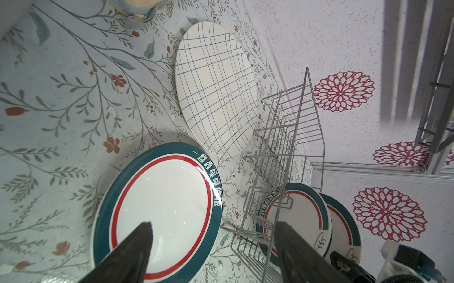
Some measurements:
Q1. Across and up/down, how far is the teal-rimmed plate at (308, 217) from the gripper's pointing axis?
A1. The in-plane displacement from the gripper axis to the teal-rimmed plate at (308, 217) amounts to 8.0 inches to the right and 7.9 inches down.

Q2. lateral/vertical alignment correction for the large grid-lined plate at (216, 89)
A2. Move the gripper 0.4 inches to the right and 1.2 inches up.

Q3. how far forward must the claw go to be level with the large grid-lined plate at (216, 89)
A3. Looks like 10.7 inches.

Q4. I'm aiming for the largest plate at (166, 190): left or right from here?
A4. left

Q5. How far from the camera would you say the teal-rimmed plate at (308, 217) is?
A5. Looks like 13.2 inches.

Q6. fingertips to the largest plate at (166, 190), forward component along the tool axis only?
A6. Around 4.7 inches forward.

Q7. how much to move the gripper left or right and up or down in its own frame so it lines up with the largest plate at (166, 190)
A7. The sideways and vertical offset from the gripper's axis to the largest plate at (166, 190) is 2.7 inches to the left and 3.1 inches down.

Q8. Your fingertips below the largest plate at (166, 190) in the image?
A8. Yes.

